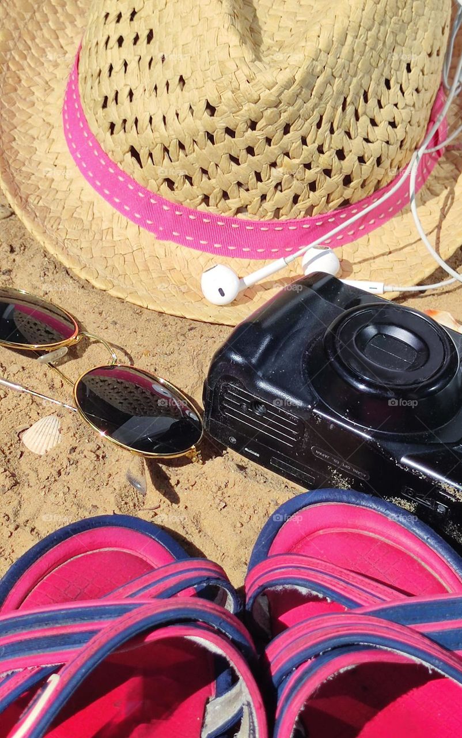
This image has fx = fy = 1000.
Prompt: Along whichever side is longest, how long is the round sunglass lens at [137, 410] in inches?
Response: 2.0

